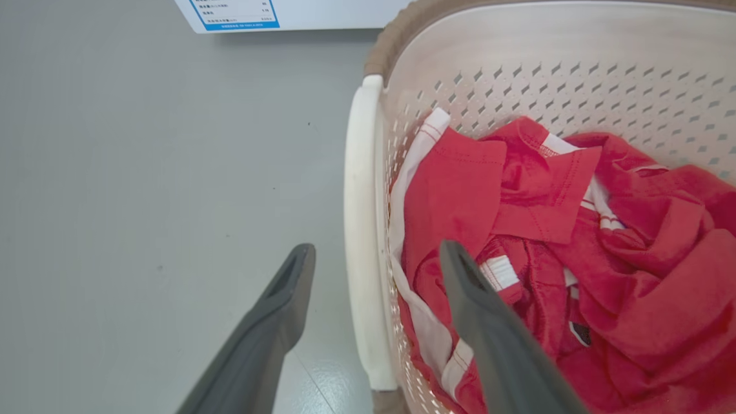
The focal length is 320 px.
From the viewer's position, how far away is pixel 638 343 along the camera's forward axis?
167 mm

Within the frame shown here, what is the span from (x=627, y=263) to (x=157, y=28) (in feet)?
1.460

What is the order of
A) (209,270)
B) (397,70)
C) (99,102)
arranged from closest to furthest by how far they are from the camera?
(397,70) → (209,270) → (99,102)

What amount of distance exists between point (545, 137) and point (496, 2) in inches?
4.49

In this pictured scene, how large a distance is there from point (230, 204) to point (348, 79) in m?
0.150

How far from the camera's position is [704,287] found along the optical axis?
0.163 m

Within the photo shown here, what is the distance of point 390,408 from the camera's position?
0.322 feet

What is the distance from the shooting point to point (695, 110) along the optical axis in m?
0.195

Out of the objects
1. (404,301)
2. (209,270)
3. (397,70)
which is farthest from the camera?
(209,270)

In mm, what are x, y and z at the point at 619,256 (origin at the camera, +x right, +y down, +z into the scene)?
(164, 32, 196)

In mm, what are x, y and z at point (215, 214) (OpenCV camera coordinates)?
(-121, 6, 259)

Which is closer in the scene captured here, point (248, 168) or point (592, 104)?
point (592, 104)

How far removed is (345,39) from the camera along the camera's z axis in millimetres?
301

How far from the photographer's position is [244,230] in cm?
25.4

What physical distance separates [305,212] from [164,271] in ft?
0.376

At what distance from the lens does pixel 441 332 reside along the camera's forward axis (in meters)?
0.201

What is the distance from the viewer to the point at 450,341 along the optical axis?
19.8cm

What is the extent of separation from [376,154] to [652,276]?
180 mm

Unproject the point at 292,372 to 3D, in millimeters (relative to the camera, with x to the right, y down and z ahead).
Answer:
(-54, 118, 220)

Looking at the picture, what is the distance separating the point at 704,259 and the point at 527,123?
135 mm

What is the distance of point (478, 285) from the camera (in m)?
0.085

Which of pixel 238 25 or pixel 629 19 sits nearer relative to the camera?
pixel 629 19

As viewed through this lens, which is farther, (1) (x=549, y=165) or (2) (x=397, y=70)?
(1) (x=549, y=165)
